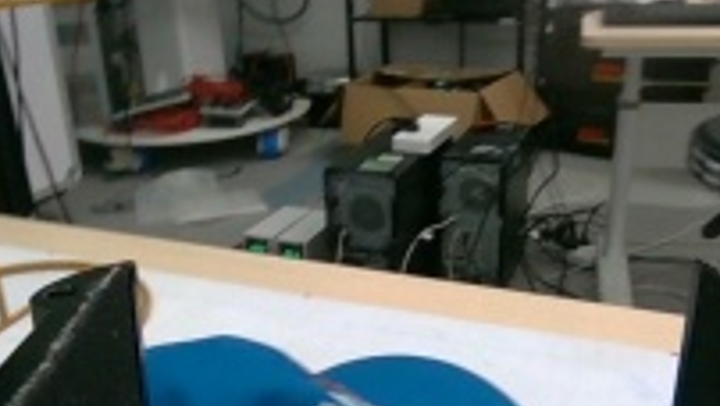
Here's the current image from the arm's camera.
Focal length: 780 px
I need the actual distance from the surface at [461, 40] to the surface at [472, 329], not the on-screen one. Best guess: 3.02 m.
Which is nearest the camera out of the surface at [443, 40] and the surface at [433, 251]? Pretty sure it's the surface at [433, 251].
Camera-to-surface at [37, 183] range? 2.32 m from the camera.
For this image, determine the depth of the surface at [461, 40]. The camera is 3.31 m from the surface at [461, 40].
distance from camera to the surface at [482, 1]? The camera is 3.01 m from the surface at [482, 1].
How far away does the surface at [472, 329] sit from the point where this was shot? Maybe 0.41 m.
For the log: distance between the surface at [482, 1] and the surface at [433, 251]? It comes to 1.52 m.
